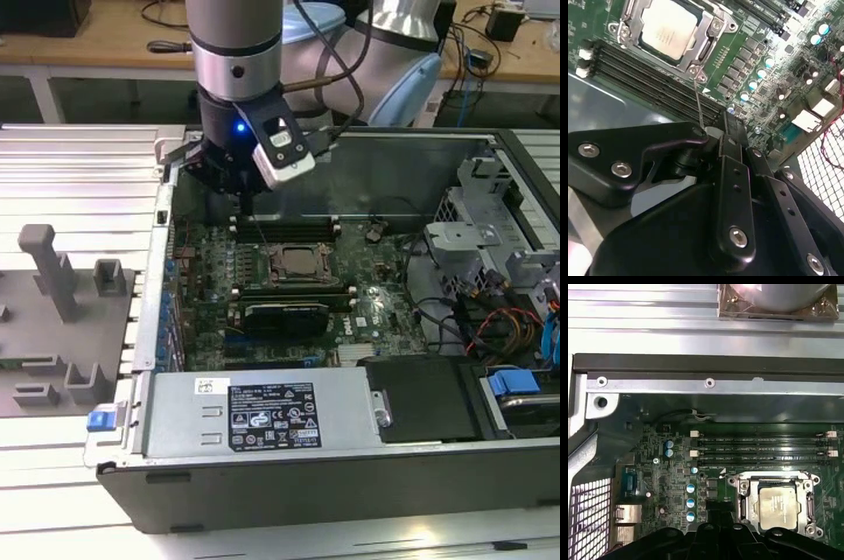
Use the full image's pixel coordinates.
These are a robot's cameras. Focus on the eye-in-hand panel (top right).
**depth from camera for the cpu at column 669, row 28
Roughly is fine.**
20 centimeters

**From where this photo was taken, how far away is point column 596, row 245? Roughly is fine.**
6 centimeters

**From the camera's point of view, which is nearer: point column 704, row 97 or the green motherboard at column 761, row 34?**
the green motherboard at column 761, row 34

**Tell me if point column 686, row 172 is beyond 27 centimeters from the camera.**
nope

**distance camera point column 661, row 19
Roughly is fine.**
20 centimeters

